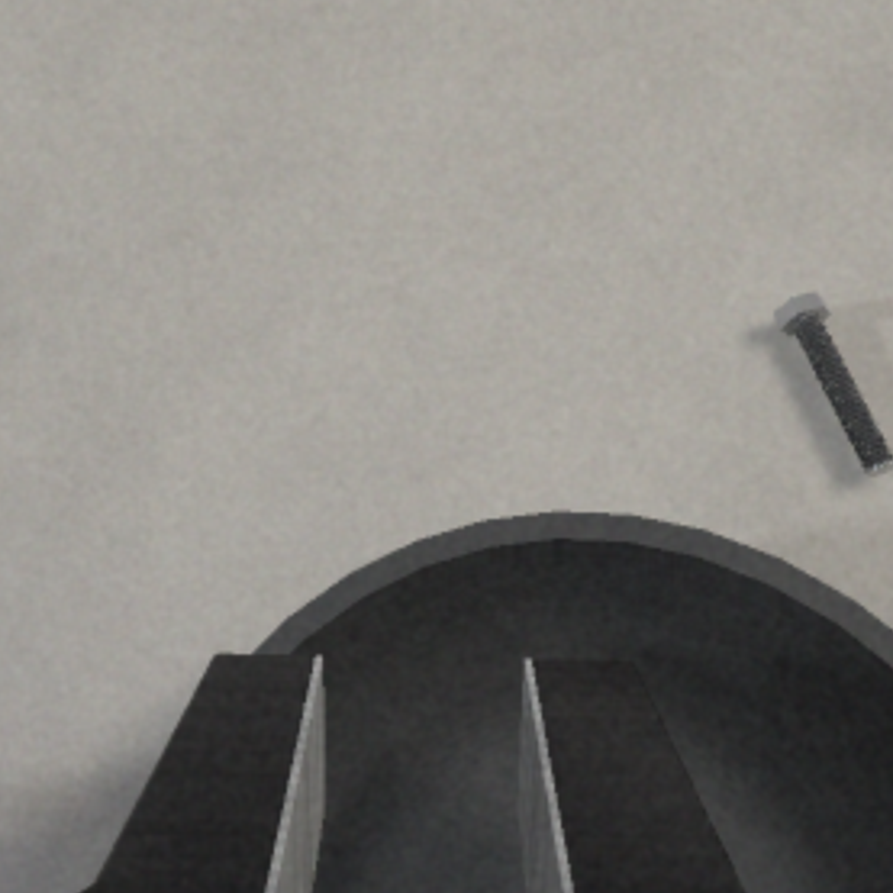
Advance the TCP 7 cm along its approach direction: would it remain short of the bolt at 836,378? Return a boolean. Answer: False
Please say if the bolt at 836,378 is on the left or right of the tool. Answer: right
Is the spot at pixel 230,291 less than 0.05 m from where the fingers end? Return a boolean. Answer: False
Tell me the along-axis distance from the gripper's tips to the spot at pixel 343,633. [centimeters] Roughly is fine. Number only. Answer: 1
